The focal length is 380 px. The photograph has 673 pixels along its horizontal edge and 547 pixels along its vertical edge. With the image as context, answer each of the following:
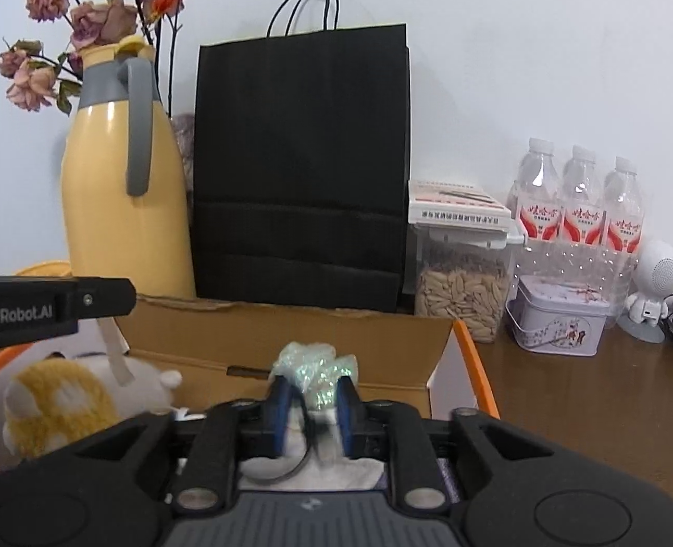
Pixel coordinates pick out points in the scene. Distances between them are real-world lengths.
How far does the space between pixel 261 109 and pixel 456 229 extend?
0.812 ft

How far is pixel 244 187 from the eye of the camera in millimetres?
434

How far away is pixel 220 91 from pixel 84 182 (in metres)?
0.19

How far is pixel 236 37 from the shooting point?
47.5 centimetres

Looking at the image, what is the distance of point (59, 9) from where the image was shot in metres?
0.34

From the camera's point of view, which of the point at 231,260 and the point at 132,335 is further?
the point at 231,260

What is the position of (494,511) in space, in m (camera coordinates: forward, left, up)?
(0.049, -0.025, -0.037)

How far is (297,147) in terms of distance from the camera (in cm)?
40.4

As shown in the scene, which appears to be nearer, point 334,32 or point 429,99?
point 334,32

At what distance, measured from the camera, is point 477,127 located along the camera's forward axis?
1.485ft

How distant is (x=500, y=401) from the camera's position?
0.30 metres

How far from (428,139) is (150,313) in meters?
0.39

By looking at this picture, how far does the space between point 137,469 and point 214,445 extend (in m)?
0.02

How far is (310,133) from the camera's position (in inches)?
15.57

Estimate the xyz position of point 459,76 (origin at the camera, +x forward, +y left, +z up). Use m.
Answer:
(0.436, -0.161, 0.254)

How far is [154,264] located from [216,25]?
385mm

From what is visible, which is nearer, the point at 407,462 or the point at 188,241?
the point at 407,462

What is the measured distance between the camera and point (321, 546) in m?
0.04

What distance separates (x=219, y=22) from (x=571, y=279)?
60.3 cm

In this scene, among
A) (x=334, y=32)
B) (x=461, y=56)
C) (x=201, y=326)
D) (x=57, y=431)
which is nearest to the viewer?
(x=57, y=431)

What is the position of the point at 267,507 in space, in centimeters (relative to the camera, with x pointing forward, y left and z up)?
(5.2, 1.0, -3.6)

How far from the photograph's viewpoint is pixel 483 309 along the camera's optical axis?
38.5 centimetres

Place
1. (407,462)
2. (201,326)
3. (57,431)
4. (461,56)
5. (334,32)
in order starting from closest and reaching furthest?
(407,462), (57,431), (201,326), (334,32), (461,56)
